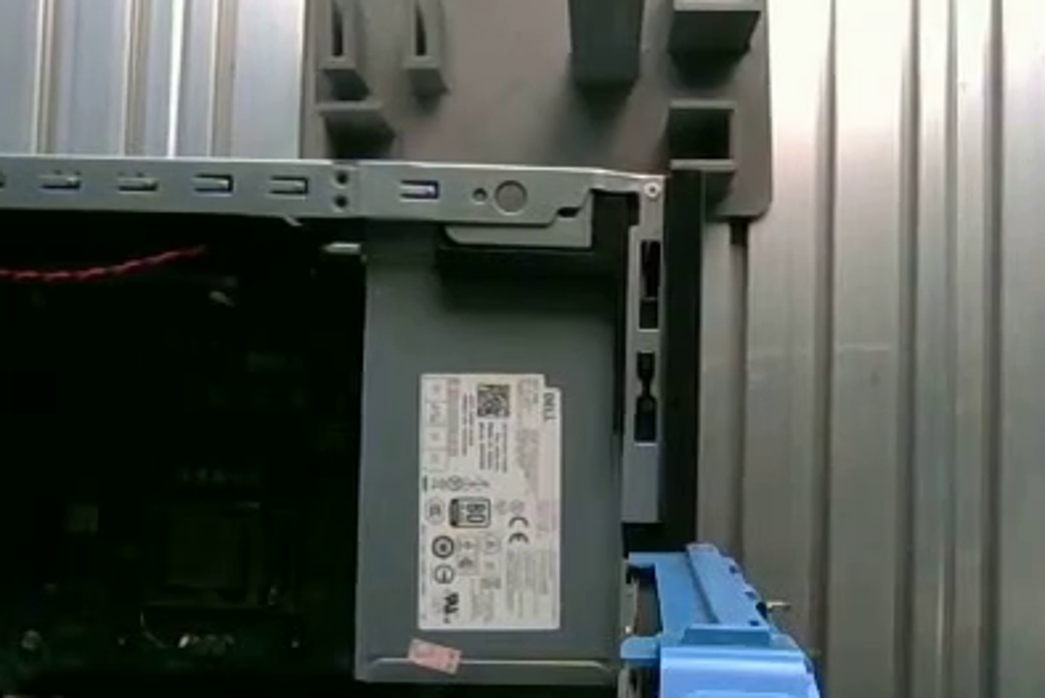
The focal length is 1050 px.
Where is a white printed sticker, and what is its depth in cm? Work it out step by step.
Position in the image: (486, 425)
Edges: (487, 631), (492, 376)
Size in the image = sqrt((492 - 487)**2 + (631 - 376)**2) = 255 px
Actual size ~ 7.7 cm
Distance = focal length * actual size / size in the image = 1050 * 7.7 / 255 = 31.7 cm
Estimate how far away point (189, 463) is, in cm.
44.9
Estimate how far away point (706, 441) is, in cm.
48.1
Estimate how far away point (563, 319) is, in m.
0.319
